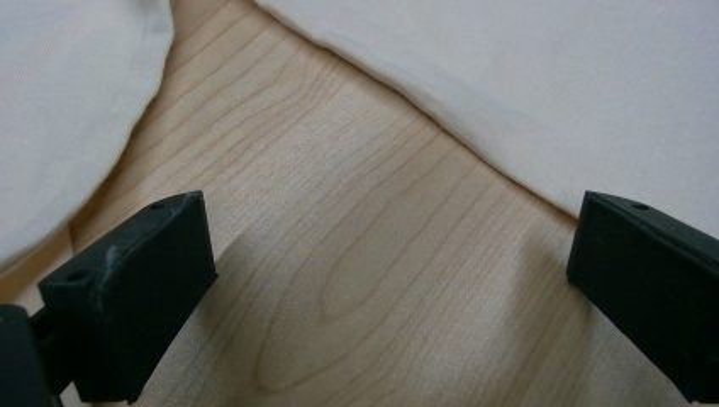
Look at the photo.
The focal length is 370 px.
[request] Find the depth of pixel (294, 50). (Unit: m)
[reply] 0.128
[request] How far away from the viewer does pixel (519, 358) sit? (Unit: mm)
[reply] 87
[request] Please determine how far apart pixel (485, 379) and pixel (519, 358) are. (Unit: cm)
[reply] 1.0
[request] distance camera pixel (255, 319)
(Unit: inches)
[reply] 3.6
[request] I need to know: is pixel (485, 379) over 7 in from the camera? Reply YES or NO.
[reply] NO
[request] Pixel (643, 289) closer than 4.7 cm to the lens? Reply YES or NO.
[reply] NO
